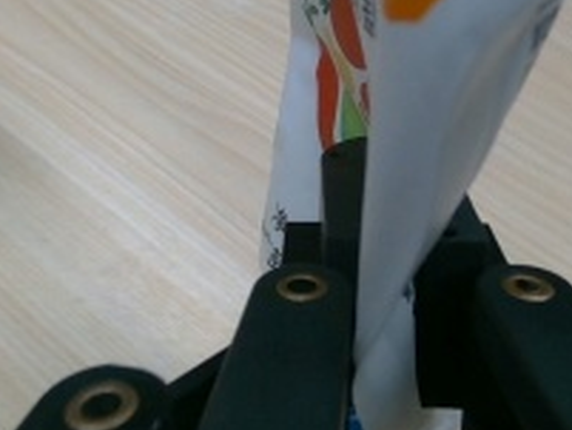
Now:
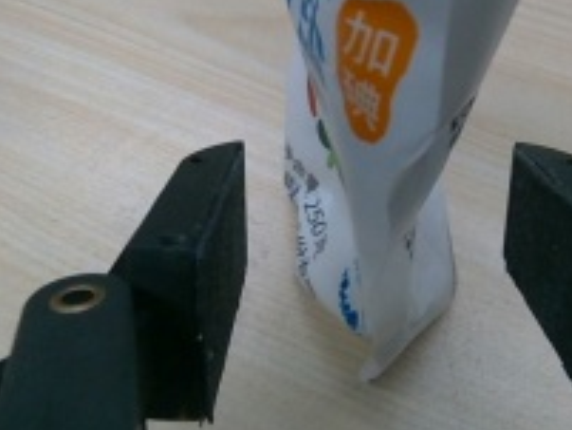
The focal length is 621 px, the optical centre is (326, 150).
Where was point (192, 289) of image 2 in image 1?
on the gripper
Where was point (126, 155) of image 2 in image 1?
hidden
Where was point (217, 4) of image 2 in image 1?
hidden
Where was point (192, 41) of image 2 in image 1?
hidden
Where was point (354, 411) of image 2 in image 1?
out of view
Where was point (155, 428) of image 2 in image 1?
out of view
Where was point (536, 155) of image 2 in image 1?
on the gripper
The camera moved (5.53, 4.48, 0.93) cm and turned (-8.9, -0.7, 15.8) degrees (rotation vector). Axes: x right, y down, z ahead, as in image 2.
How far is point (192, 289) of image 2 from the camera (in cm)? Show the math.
Same point in image 1: it moves with the camera, so can't triangulate
Depth by eye ~ 7.1 cm
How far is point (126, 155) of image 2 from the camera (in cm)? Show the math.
Same point in image 1: hidden, so can't triangulate
Depth by eye ~ 19.6 cm
